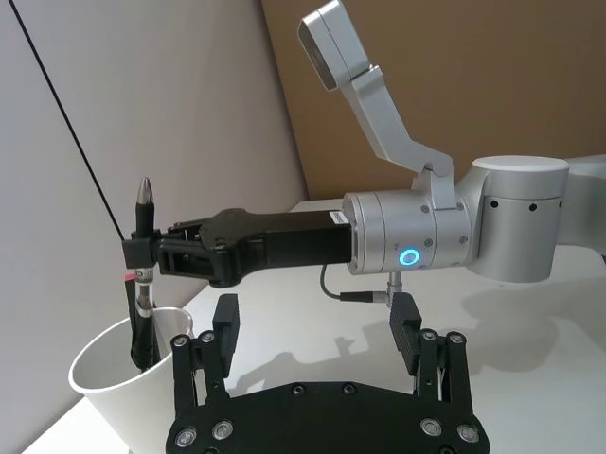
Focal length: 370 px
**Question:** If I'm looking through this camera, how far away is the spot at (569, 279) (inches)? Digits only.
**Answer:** 16.4

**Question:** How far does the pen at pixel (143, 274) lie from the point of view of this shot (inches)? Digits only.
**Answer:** 9.7

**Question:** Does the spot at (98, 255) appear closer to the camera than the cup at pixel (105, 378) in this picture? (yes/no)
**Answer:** No.

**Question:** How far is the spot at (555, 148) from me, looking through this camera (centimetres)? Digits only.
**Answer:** 61.6

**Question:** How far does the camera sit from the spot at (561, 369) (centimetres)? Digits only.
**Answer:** 30.9

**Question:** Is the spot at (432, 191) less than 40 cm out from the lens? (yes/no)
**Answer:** Yes.

